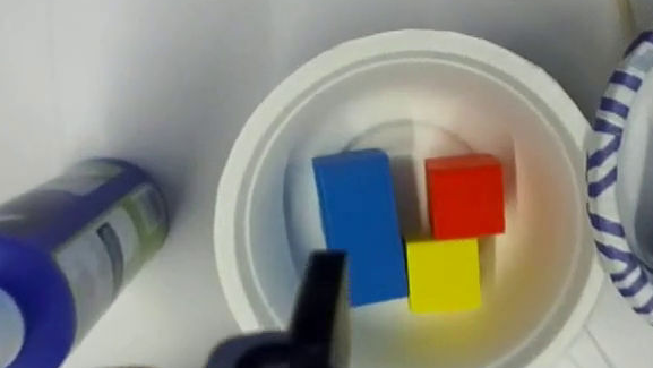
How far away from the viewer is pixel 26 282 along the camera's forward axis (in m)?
0.244

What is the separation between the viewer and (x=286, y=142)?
358 millimetres

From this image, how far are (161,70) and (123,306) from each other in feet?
0.363

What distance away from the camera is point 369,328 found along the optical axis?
371 millimetres

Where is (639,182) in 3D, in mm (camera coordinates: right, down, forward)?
(147, -1, 376)

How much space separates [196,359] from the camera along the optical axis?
40.2 centimetres

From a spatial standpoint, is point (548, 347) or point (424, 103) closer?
point (548, 347)

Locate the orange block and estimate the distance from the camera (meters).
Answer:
[465, 195], 0.352 meters

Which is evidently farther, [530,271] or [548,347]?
[530,271]

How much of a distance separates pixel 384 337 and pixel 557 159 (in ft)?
0.361

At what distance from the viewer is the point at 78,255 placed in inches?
10.52

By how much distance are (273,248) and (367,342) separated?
59 millimetres

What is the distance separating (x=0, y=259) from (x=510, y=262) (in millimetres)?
220

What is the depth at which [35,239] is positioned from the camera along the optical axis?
25.3 centimetres

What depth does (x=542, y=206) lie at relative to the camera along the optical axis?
0.361 meters

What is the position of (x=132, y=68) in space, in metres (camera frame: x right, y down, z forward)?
(-0.085, -0.051, 0.379)

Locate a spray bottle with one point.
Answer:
[24, 287]

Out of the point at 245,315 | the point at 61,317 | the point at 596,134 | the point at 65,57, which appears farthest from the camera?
the point at 65,57

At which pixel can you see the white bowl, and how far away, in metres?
[233,219], 0.337 metres

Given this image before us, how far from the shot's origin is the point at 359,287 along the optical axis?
0.357 metres
